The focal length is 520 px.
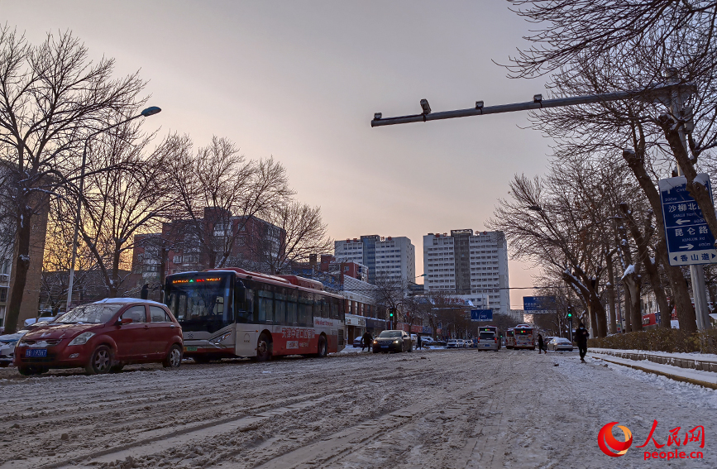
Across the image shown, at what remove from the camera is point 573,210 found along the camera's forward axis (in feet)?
91.9

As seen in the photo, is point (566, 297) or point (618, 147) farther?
point (566, 297)

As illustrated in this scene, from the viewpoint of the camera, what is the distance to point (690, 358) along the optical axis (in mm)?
10688

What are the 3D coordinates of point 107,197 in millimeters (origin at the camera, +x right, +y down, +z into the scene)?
(-8806, -1308, 18188)

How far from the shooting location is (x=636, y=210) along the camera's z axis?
24.0 meters

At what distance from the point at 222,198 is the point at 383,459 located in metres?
29.7

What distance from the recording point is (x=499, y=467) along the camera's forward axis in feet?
11.7

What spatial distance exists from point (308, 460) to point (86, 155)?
21.1 metres

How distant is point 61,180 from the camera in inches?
701

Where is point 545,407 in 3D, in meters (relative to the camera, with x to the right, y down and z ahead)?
(2.39, 2.21, 6.61)

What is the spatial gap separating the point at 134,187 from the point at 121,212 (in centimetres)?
243

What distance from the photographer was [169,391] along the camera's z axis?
25.6ft

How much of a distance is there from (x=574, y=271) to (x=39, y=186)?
1305 inches

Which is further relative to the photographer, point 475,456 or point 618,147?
point 618,147

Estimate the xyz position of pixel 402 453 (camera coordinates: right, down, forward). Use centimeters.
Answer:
(34, 168, 396)

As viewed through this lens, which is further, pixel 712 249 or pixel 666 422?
pixel 712 249

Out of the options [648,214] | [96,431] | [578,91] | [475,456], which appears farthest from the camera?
[648,214]

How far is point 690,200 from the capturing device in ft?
43.2

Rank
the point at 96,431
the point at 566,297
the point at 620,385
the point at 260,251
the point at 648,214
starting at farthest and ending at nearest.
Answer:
the point at 566,297
the point at 260,251
the point at 648,214
the point at 620,385
the point at 96,431

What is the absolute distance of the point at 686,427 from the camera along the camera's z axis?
200 inches

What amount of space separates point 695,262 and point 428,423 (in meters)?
10.8

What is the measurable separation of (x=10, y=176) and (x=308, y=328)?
41.9 feet

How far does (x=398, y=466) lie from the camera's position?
3.60m
